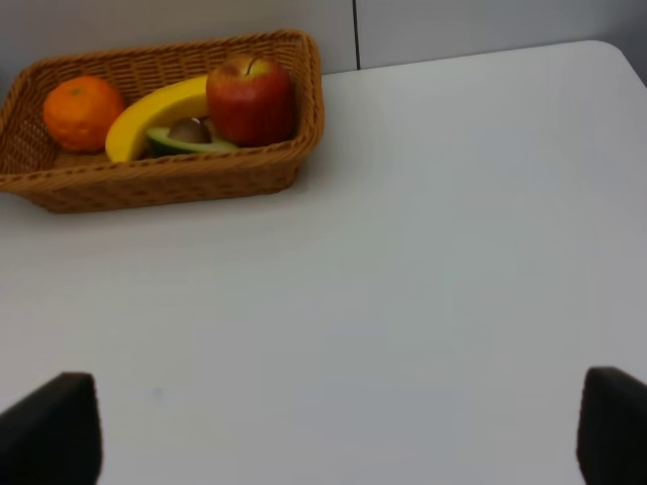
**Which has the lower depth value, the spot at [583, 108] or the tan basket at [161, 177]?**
The tan basket at [161, 177] is in front.

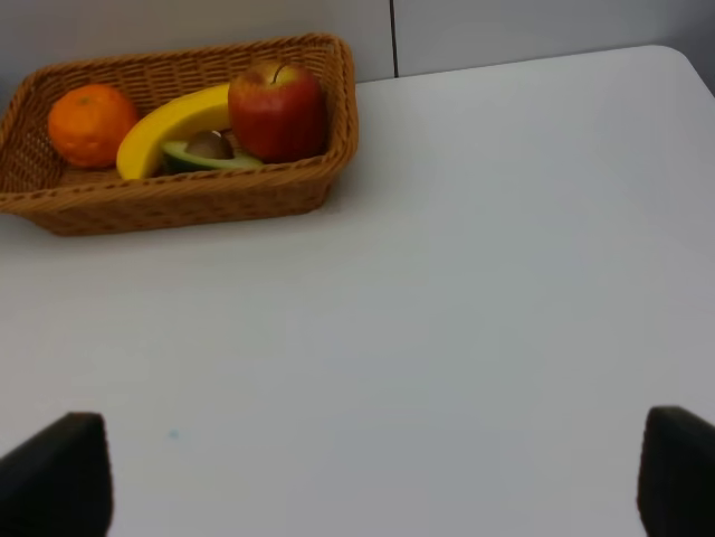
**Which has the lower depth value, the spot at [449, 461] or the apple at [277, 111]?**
The spot at [449, 461] is in front.

